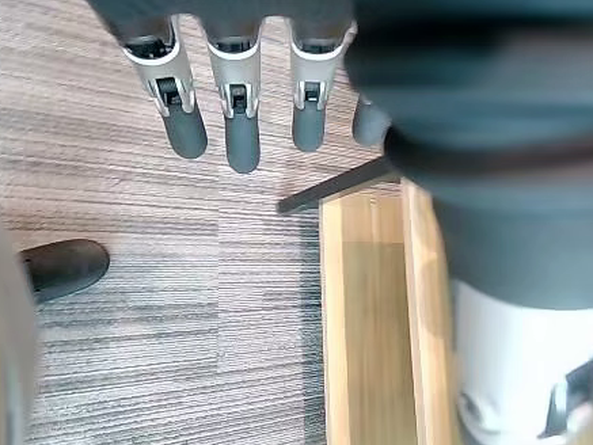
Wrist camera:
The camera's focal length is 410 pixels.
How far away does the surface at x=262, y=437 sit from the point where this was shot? 59.5 centimetres
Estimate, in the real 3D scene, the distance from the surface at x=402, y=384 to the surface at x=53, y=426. 45.0 centimetres
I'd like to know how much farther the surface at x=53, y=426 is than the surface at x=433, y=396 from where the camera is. 7.1 centimetres
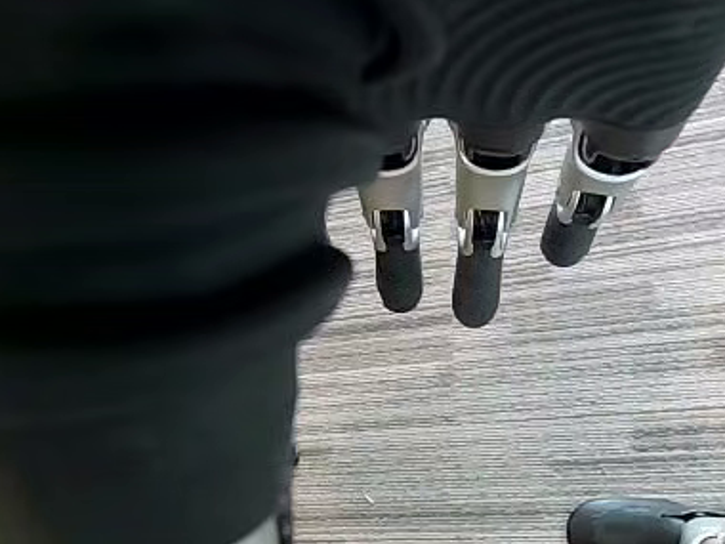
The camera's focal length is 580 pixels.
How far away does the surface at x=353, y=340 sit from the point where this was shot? 64.6 centimetres
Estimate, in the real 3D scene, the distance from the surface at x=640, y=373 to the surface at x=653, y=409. 3.6 centimetres
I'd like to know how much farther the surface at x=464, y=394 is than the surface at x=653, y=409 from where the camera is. 7.9 centimetres
